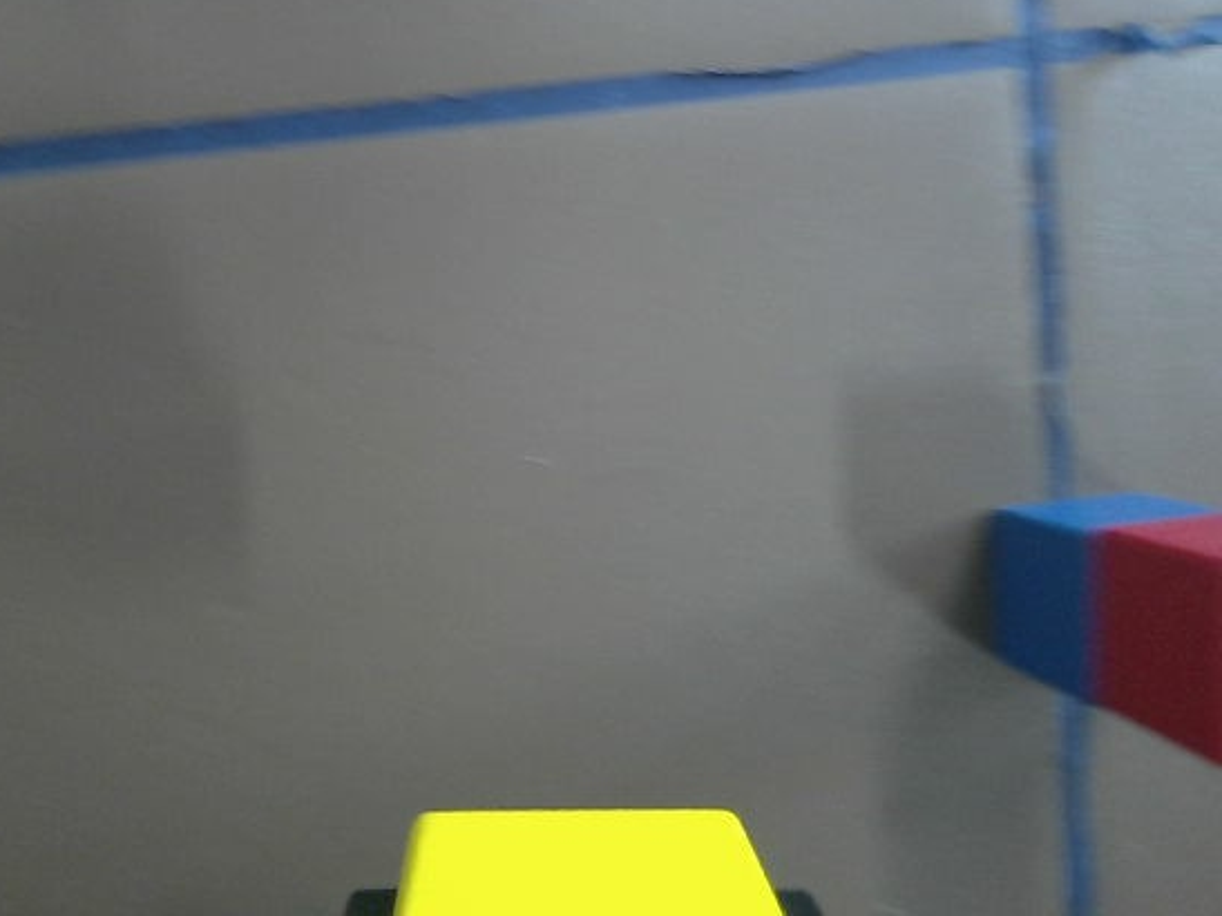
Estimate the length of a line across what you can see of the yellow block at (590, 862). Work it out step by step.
Physical size ~ 4.4 cm
Edges: (405, 862), (758, 862)
Size in the image = 758 - 405 = 353 px
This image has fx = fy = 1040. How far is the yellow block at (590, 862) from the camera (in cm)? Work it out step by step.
Distance = focal length * physical size / size in the image = 1040 * 4.4 / 353 = 13.0 cm
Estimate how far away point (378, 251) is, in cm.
28.7
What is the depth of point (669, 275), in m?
0.298
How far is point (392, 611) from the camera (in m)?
0.291
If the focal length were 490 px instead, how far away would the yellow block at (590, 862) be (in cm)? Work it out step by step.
Distance = focal length * physical size / size in the image = 490 * 4.4 / 353 = 6.1 cm
